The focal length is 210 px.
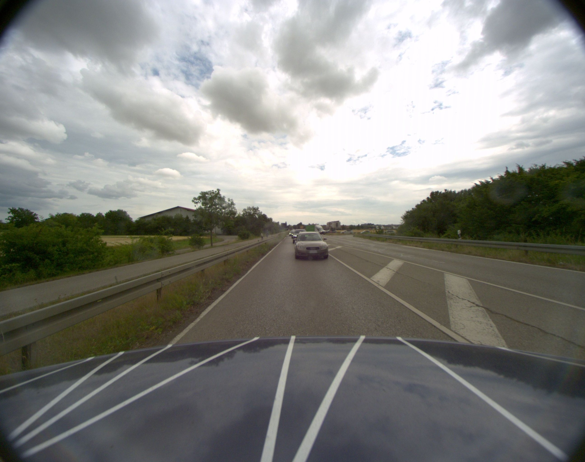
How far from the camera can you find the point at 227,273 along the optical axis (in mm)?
6876

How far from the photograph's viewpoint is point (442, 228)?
2930 cm

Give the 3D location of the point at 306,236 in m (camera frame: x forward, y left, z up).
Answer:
(12.17, -0.74, -0.18)

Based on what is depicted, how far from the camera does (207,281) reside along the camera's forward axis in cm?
593

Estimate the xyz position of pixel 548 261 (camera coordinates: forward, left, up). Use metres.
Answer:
(7.87, -9.75, -1.08)

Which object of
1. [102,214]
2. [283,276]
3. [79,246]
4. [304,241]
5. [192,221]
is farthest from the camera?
[102,214]

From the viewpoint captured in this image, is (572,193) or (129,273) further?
(572,193)

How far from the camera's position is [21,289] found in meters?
6.49

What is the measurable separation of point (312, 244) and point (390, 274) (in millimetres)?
4453

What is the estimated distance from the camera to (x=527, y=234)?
1556 cm

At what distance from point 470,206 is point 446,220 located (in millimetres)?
11401

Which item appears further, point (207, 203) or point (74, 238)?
point (207, 203)

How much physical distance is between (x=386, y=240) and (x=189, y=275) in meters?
22.3

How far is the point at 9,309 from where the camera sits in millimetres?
4784

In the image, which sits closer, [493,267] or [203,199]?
[493,267]

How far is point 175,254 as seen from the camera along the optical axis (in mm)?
14916

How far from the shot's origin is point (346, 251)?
1470cm

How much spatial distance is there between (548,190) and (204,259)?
24859mm

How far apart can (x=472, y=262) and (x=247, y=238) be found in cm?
3584

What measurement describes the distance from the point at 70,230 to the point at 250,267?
28.4 feet

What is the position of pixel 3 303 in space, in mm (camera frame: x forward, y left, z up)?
(5206, 7342, -1779)

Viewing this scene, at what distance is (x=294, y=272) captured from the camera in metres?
8.22

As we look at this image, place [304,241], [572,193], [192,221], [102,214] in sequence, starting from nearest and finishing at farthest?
[304,241]
[572,193]
[192,221]
[102,214]
